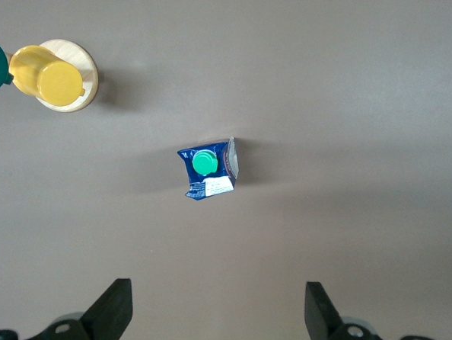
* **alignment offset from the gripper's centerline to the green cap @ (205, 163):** 3 cm to the left, 7 cm up.
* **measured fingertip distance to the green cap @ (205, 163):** 25 cm.
